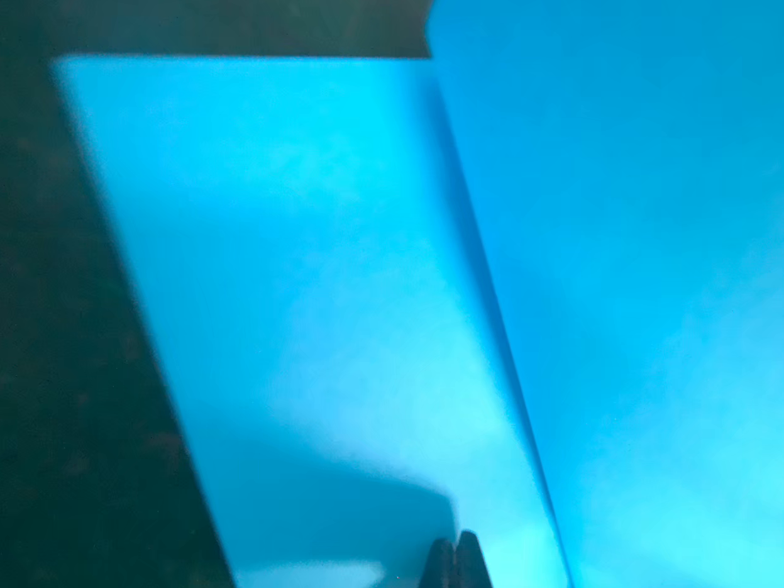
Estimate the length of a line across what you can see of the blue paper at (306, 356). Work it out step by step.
Physical size ~ 5.8 cm
Edge pixels: (170, 393), (493, 307)
Size in pixels = sqrt((493 - 170)**2 + (393 - 307)**2) = 334 px
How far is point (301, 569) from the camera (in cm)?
7.8
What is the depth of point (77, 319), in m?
0.057
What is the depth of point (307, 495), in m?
0.076
